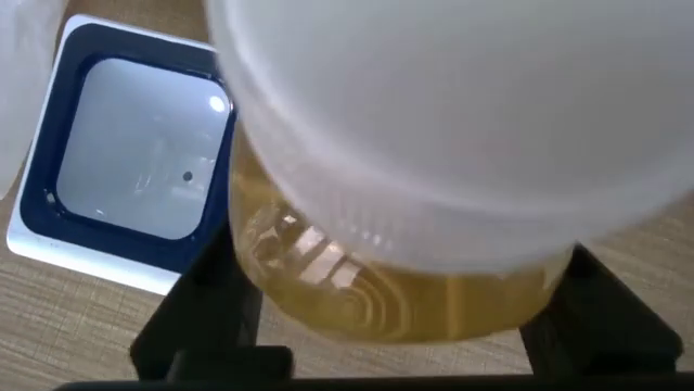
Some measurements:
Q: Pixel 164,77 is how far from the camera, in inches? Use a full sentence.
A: Relative to the camera, pixel 164,77 sits at a depth of 5.2 in.
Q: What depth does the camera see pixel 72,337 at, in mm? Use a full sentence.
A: Relative to the camera, pixel 72,337 sits at a depth of 173 mm.
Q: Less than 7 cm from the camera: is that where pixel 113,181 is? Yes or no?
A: No
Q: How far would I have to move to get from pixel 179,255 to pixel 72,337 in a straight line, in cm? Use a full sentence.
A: Measured point to point, pixel 179,255 and pixel 72,337 are 10.0 cm apart.
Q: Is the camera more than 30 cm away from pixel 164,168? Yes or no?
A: No
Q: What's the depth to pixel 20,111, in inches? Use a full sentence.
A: The depth of pixel 20,111 is 7.1 in.
